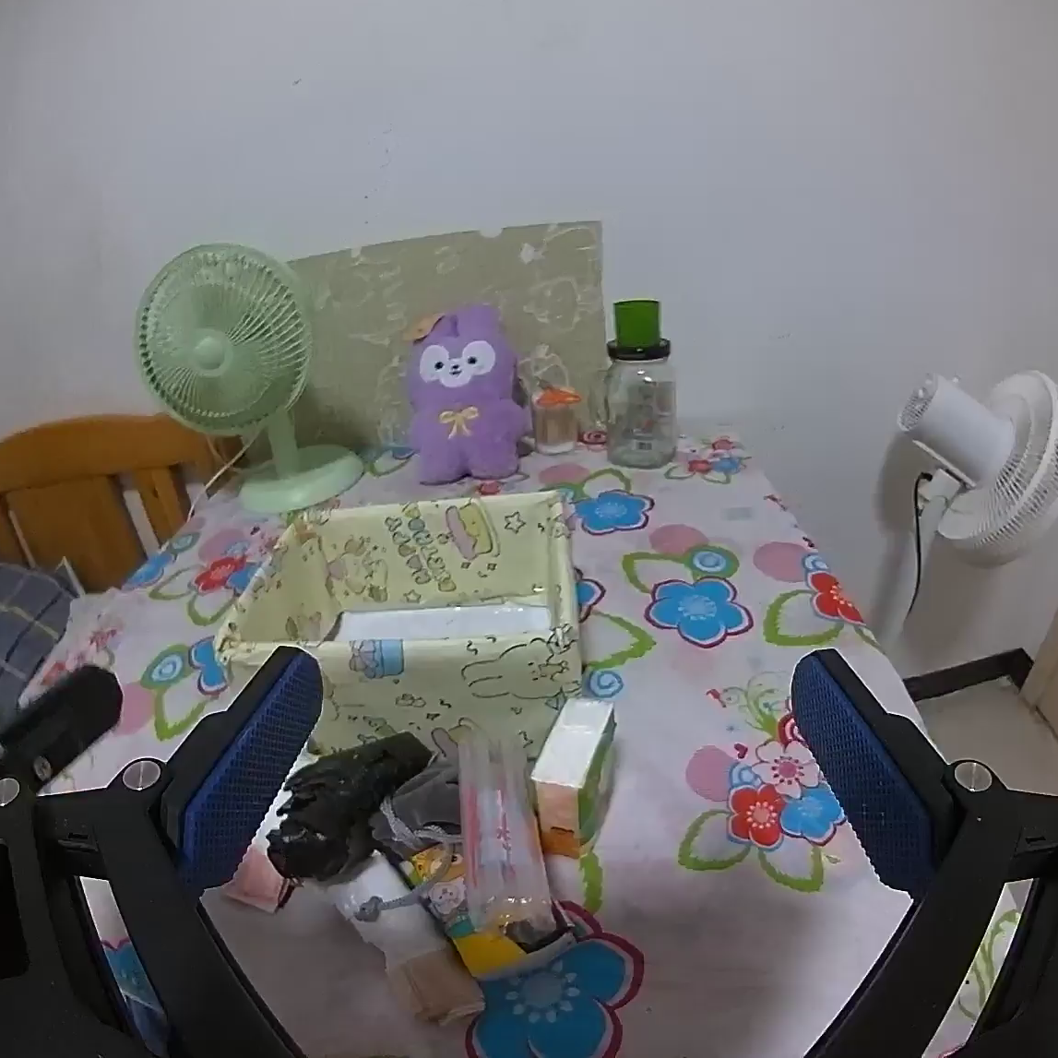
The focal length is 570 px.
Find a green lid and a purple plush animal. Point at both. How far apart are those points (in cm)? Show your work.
Green lid: at (639, 318), depth ≈ 58.7 cm
Purple plush animal: at (469, 422), depth ≈ 63.8 cm
Offset in the image plane ≈ 21.6 cm
Depth offset = 63.8 − 58.7 = 5.1 cm
Straight-line distance = √(offset in the image plane² + depth offset²) = √(21.6² + 5.1²) = 22.2 cm
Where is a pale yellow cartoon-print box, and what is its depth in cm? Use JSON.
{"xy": [501, 552], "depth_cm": 40.1}
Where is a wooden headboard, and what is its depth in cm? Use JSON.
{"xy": [70, 481], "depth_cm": 76.8}
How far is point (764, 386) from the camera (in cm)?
75.4
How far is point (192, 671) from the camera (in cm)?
37.4
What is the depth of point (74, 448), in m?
0.740
